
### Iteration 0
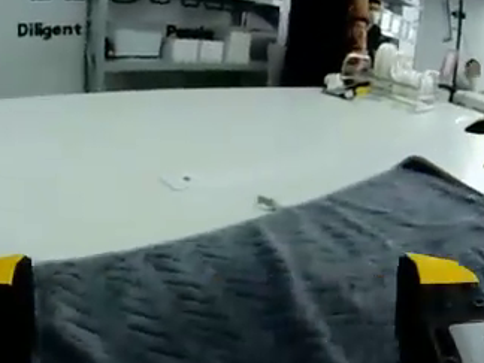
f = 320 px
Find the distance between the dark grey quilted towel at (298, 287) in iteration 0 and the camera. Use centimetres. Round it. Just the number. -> 27
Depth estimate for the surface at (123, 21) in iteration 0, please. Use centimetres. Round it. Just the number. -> 221

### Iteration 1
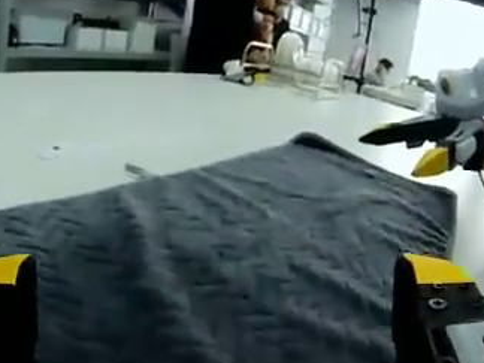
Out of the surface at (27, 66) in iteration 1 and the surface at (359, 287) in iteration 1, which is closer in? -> surface at (359, 287) in iteration 1
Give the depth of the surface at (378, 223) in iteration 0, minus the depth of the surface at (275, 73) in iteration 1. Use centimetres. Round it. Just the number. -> -100
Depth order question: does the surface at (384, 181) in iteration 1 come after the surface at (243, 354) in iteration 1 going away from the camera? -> yes
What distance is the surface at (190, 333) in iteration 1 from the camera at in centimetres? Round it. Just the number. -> 18
